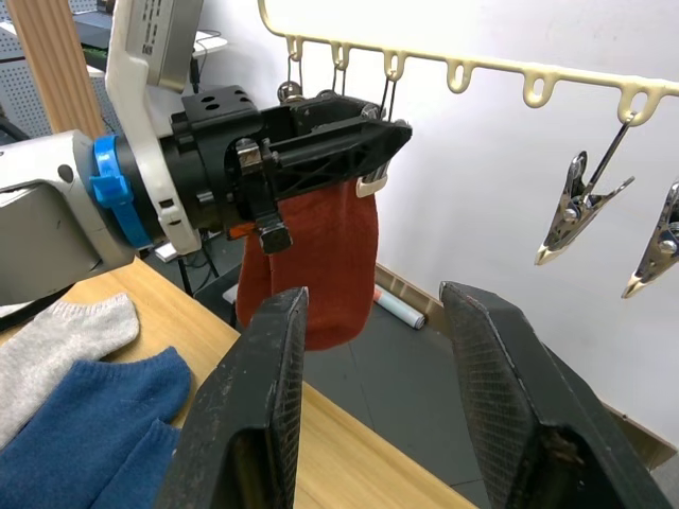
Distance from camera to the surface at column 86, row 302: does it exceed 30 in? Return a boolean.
false
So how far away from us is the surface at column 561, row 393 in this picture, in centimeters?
6.2 cm
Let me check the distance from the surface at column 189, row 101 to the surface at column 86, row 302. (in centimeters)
29.2 cm
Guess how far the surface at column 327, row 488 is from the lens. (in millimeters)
290 mm
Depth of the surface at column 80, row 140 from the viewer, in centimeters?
17.3 cm
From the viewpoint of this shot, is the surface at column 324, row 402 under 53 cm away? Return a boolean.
true
